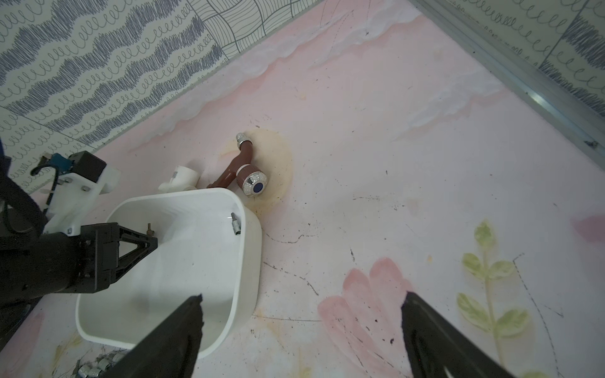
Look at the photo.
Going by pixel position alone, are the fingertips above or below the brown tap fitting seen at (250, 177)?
below
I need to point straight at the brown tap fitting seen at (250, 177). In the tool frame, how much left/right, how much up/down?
left by 68 millimeters, then down by 33 millimeters
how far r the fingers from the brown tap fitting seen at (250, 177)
212 millimeters
